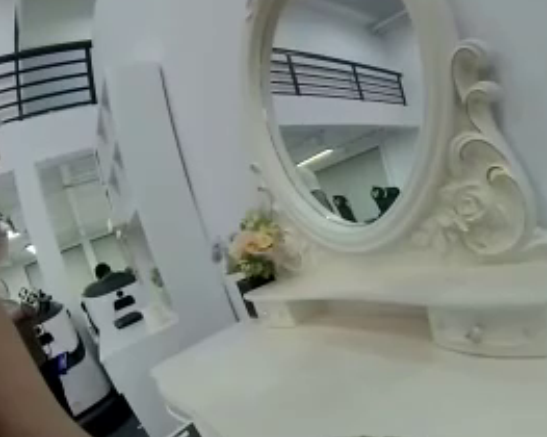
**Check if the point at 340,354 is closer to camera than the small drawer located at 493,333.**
No

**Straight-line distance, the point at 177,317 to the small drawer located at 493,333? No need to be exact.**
137 cm

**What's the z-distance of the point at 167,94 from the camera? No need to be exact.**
157 cm

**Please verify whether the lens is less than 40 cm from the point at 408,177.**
No

